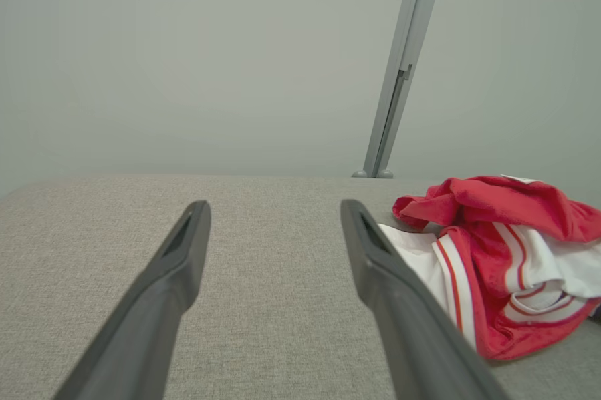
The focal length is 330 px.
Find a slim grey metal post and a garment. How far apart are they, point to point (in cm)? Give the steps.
Slim grey metal post: at (388, 113), depth: about 77.6 cm
Garment: at (534, 257), depth: about 24.9 cm
Gap in the image plane: about 23.5 cm
Depth gap = 77.6 - 24.9 = 52.7 cm
Distance = sqrt(gap in the image plane^2 + depth gap^2) = sqrt(23.5^2 + 52.7^2) = 57.7 cm
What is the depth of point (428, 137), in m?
0.815
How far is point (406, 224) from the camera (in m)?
0.388
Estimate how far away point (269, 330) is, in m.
0.257
